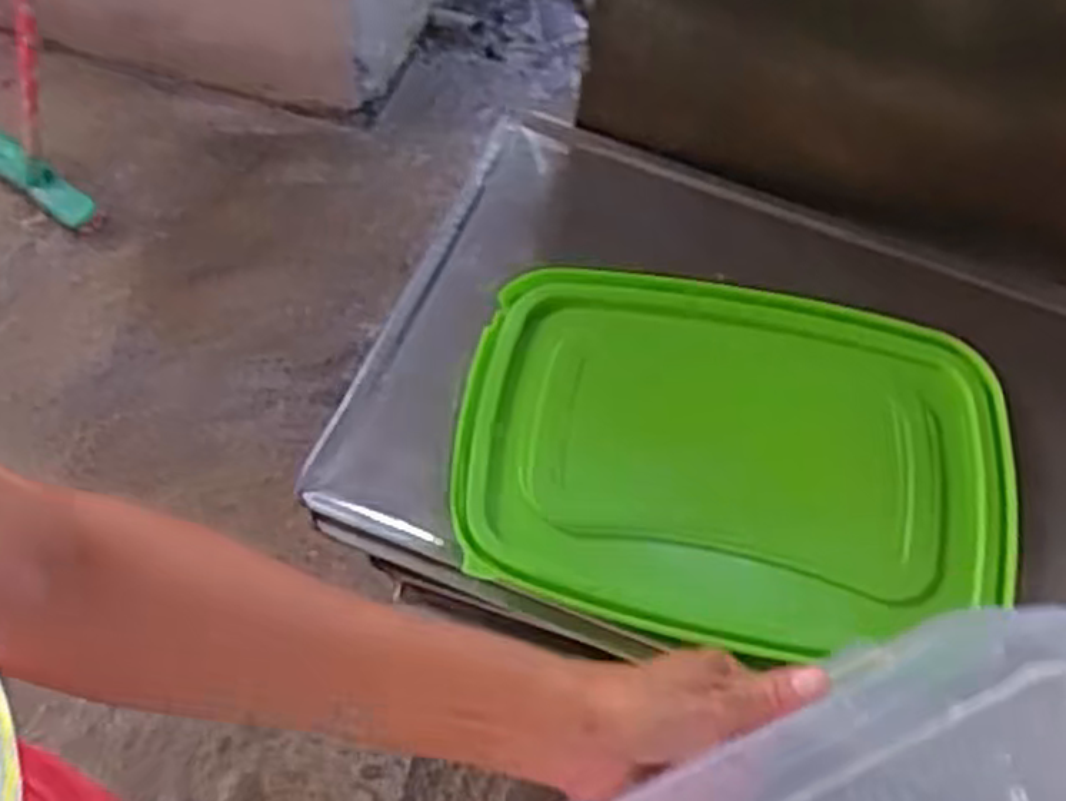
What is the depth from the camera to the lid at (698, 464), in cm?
66.0
